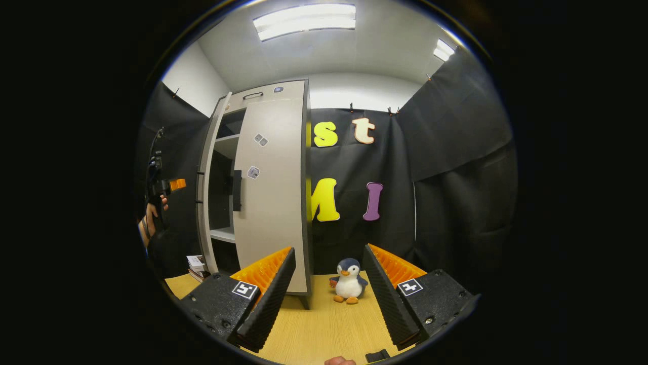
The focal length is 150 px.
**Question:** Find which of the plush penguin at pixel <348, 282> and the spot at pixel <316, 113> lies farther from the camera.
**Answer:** The spot at pixel <316, 113>, by depth.

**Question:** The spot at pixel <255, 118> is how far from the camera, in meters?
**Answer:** Approximately 0.488m.

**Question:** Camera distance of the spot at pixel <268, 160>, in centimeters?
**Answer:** Its depth is about 49.2cm.

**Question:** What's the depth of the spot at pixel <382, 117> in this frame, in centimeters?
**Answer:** I'd say 107.8cm.

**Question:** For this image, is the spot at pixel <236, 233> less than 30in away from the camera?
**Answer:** Yep

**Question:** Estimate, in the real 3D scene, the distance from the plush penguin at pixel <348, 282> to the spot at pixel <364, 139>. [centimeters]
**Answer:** Straight line: 104.2cm.

